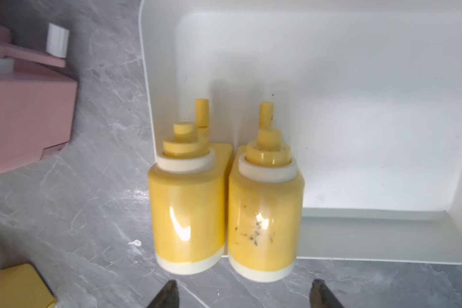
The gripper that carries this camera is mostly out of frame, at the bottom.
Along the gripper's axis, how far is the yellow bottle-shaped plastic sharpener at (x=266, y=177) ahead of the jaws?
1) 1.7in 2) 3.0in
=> 1
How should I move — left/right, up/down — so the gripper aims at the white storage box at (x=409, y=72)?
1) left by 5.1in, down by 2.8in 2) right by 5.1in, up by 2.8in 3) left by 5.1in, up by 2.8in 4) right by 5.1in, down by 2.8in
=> 2
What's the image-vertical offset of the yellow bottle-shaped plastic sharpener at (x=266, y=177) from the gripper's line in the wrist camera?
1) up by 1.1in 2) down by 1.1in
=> 1
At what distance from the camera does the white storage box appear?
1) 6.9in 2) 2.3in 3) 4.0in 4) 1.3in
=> 1
